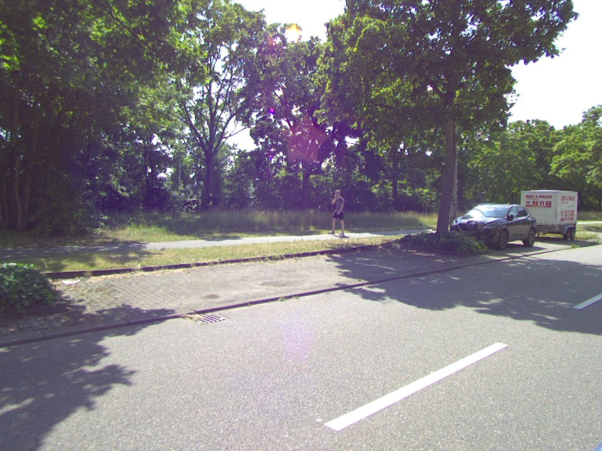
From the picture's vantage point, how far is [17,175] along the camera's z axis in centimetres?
1300

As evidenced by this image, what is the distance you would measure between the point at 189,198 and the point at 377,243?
645 inches

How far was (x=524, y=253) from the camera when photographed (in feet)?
50.2

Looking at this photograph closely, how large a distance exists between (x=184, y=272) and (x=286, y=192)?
3180 cm

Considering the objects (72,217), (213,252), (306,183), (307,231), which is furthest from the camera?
(306,183)

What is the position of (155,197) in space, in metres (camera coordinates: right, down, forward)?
(-9.10, -1.70, 27.31)

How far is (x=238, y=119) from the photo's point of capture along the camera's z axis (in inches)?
1223

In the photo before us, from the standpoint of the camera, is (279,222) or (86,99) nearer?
(86,99)

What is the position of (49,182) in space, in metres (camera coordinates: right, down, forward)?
(-9.12, -1.50, 15.59)

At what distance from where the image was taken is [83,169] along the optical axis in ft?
50.6

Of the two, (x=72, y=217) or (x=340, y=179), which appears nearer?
(x=72, y=217)

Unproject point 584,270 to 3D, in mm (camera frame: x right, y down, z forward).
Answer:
(6935, 1055, 11660)

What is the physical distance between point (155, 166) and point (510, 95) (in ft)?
69.5

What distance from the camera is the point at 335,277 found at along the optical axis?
374 inches

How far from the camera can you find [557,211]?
21.7 metres

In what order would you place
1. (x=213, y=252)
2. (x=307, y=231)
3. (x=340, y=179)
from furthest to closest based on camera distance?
(x=340, y=179) → (x=307, y=231) → (x=213, y=252)

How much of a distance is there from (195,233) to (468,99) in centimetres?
1218

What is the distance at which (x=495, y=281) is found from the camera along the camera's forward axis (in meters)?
9.81

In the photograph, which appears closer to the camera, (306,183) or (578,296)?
(578,296)

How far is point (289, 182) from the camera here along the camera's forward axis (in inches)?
1512

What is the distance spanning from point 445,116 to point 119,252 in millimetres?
10291

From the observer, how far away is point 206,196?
28.1 m

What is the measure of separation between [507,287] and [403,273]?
215 centimetres
